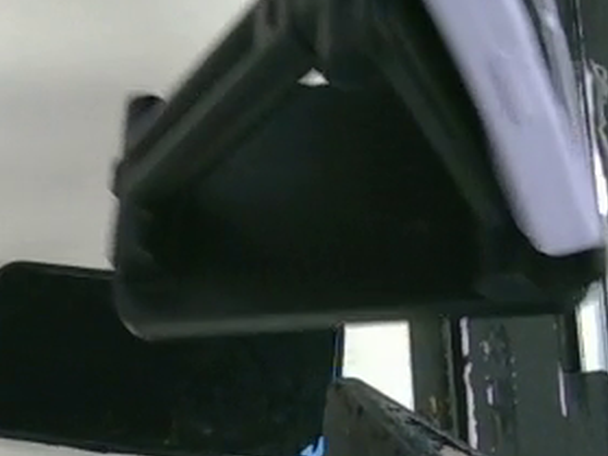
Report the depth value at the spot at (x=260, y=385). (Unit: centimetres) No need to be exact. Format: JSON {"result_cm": 39}
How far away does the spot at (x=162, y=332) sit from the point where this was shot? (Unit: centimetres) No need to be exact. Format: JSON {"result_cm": 24}
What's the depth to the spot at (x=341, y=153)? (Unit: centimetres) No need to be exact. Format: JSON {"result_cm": 24}
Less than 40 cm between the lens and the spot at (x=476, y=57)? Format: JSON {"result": true}
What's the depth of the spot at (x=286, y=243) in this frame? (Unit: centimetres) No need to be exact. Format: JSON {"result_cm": 23}
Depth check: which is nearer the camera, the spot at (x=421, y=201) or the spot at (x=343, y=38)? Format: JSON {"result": "spot at (x=343, y=38)"}
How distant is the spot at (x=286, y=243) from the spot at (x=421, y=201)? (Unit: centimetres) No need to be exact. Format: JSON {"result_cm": 3}
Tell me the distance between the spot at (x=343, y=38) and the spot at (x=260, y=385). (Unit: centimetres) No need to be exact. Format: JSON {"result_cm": 24}
